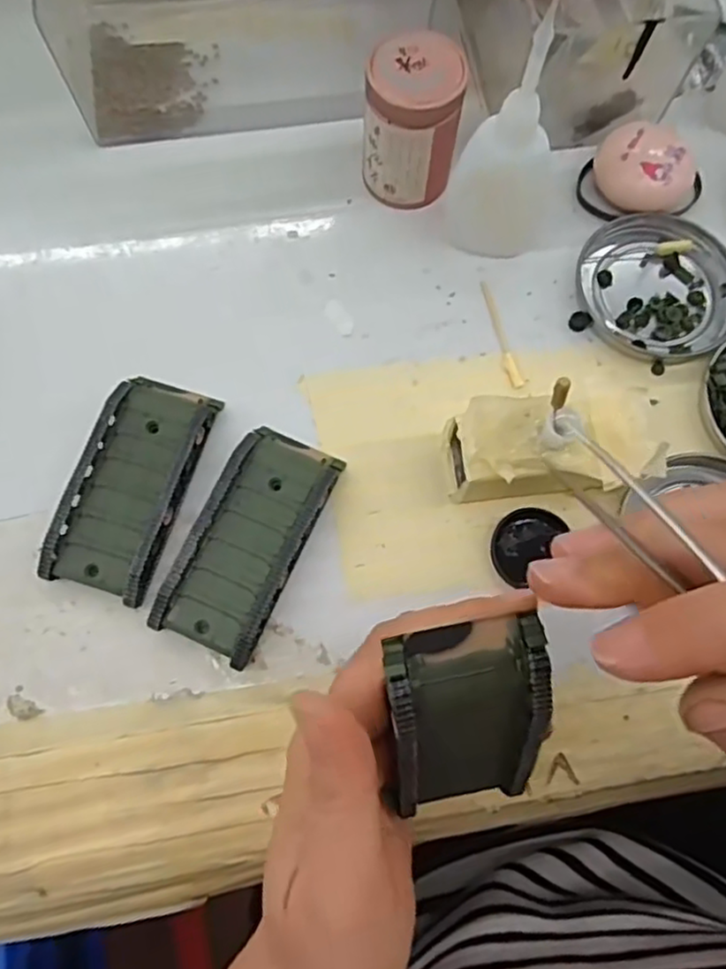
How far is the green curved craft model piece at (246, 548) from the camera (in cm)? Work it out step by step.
Edge pixels: (296, 440), (197, 643)
Actual size ≈ 9.6 cm
Size in pixels = sqrt((296 - 197)^2 + (643 - 440)^2) = 226 px
Focal length ≈ 680 px
Distance = focal length * actual size / size in pixels = 680 * 9.6 / 226 = 28.9 cm
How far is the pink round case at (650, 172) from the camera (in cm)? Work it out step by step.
Edge pixels: (593, 168), (696, 168)
Actual size ≈ 5.2 cm
Size in pixels = 696 - 593 = 103 px
Distance = focal length * actual size / size in pixels = 680 * 5.2 / 103 = 34.3 cm
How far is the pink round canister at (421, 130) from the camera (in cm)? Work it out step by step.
Edge pixels: (417, 30), (412, 208)
Actual size ≈ 8.5 cm
Size in pixels = sqrt((417 - 412)^2 + (208 - 30)^2) = 178 px
Distance = focal length * actual size / size in pixels = 680 * 8.5 / 178 = 32.5 cm
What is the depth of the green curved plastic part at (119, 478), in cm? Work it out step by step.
Edge pixels: (170, 385), (87, 586)
Actual size ≈ 9.4 cm
Size in pixels = sqrt((170 - 87)^2 + (586 - 385)^2) = 217 px
Distance = focal length * actual size / size in pixels = 680 * 9.4 / 217 = 29.5 cm
